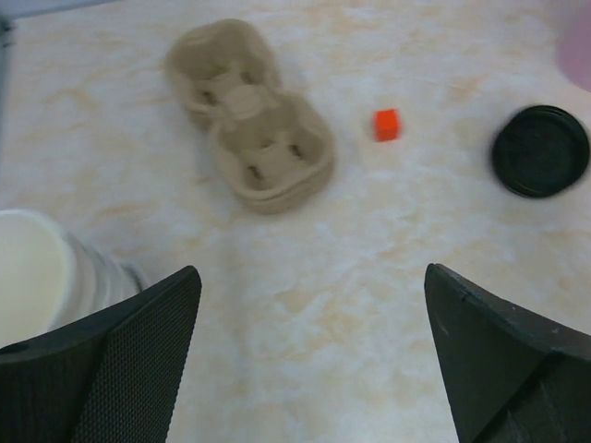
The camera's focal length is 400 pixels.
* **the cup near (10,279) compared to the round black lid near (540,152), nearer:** the cup
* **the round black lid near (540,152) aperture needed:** 3.8 inches
